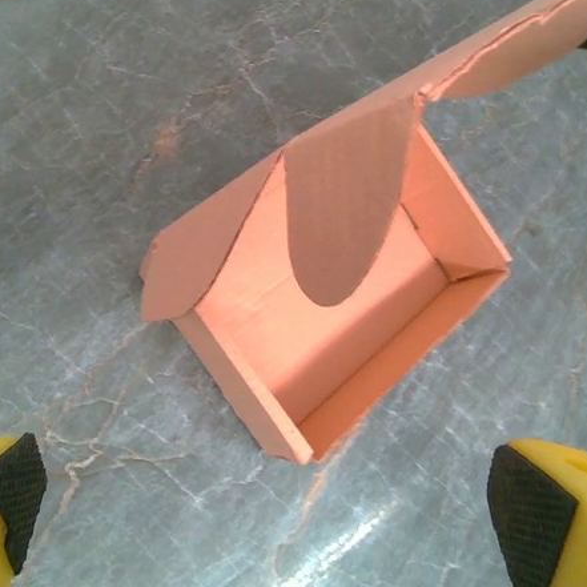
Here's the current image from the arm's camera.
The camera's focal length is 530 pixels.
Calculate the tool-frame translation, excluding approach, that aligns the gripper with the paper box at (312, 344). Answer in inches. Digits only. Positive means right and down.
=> [0.9, 2.8]
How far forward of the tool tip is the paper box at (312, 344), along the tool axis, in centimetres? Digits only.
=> 14.5
